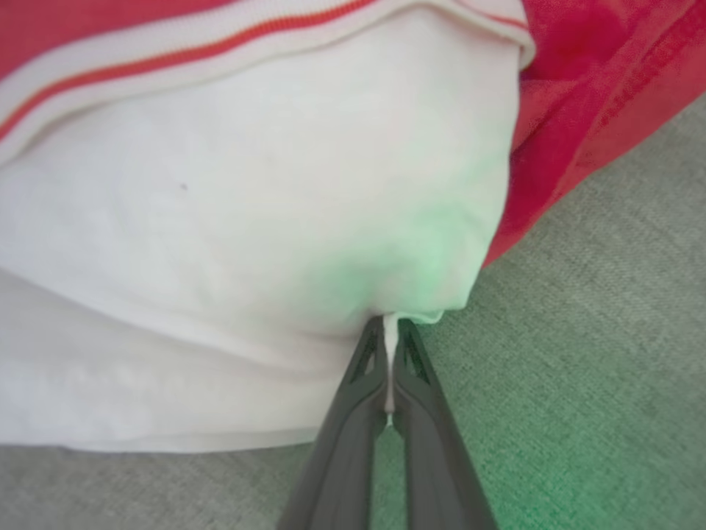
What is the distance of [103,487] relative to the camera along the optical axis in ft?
0.311

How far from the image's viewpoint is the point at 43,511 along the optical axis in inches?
3.74

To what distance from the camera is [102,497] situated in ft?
0.313

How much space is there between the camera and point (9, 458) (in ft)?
0.323
